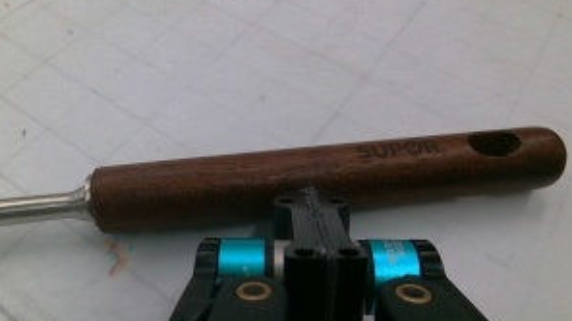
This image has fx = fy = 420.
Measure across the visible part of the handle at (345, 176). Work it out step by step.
True size ≈ 13.0 cm
Endpoints: (92, 202), (565, 155)
Size in pixels = √((565 − 92)² + (202 − 155)²) = 475 px
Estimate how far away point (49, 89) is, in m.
0.14
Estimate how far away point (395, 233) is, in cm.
11.4
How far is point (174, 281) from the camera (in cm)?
10.9
